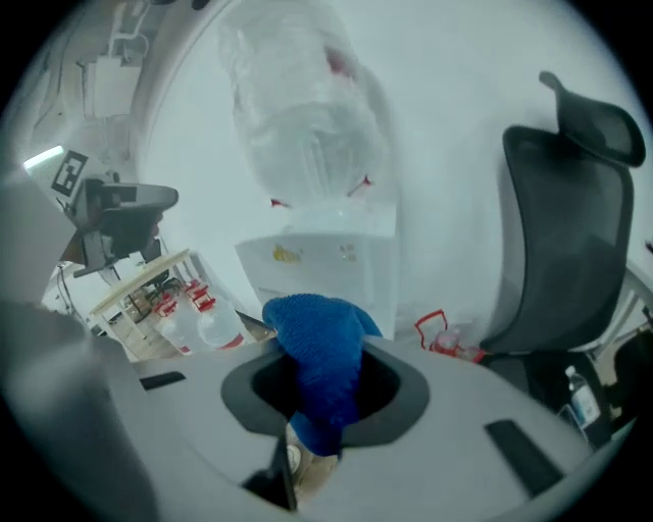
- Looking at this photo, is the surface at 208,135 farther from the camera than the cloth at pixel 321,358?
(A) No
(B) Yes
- (B)
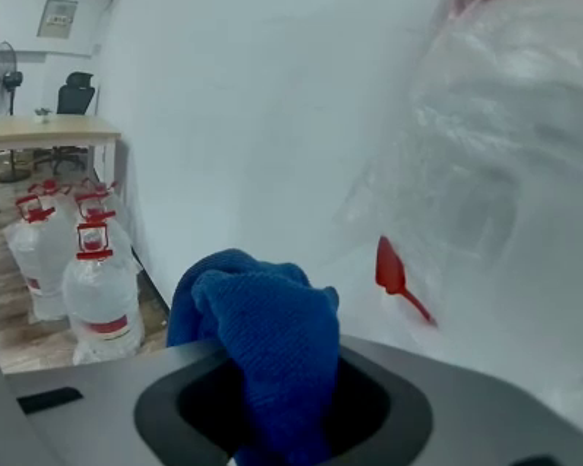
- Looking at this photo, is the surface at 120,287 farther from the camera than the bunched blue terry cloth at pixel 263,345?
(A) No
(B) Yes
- (B)
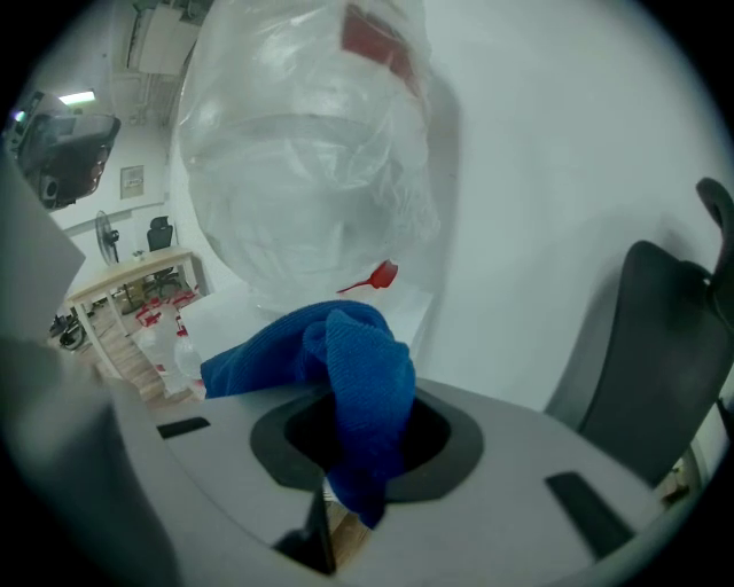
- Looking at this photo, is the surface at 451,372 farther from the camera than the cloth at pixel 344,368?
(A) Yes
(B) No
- (A)
